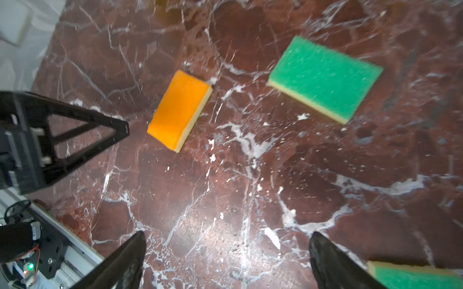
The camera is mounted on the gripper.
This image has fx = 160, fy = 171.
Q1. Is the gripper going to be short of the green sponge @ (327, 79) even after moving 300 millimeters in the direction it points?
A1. Nope.

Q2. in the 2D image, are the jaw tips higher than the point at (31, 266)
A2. Yep.

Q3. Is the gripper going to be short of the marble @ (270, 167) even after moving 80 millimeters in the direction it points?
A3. Yep.

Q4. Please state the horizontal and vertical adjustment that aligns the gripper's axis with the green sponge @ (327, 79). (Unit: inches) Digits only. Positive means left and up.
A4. -5.0, 2.6

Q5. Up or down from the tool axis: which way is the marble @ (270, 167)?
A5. down

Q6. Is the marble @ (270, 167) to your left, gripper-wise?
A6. Nope.

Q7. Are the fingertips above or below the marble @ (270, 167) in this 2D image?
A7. Below.

